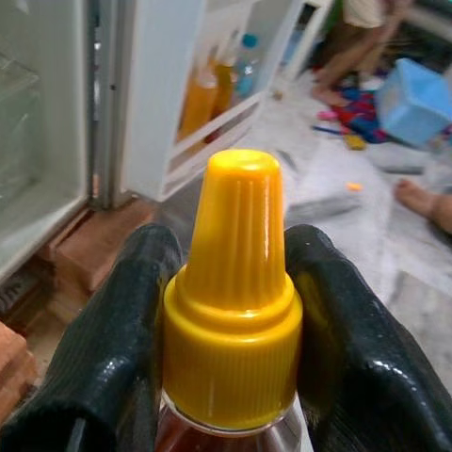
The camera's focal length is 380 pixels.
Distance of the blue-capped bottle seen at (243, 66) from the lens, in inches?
That's 28.5in.

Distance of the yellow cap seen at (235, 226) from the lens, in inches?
That's 2.5in.

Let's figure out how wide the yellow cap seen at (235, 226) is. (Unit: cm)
Close to 2.5cm.

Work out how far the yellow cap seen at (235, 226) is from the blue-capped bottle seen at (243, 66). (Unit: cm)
Roughly 73.1cm in a straight line.

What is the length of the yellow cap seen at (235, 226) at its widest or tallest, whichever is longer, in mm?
About 53mm.

